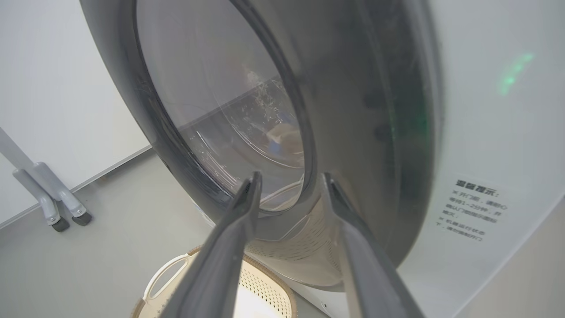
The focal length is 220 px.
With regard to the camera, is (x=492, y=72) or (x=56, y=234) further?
(x=56, y=234)

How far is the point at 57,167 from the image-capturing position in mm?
756

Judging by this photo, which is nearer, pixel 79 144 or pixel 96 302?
pixel 96 302

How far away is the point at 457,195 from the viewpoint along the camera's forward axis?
118mm

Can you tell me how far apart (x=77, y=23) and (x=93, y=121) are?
0.323 metres

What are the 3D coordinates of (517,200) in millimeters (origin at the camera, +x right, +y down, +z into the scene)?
(118, 22, 101)

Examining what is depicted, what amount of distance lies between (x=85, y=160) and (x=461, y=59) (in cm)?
108.0

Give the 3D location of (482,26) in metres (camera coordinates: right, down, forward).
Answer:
(0.077, -0.049, 0.078)

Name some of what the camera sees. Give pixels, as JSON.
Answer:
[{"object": "blue band", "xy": [275, 146]}]

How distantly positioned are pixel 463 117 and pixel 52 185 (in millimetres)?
1115

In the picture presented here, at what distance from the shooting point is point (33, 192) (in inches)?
28.78

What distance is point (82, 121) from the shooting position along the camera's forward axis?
76.4 centimetres

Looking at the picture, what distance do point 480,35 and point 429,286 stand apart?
7.38 inches

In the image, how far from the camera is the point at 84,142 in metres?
0.786

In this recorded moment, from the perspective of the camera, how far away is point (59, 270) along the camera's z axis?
600 millimetres

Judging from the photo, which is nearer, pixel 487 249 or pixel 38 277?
pixel 487 249

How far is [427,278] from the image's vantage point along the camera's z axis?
0.170 meters

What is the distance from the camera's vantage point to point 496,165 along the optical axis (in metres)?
0.099
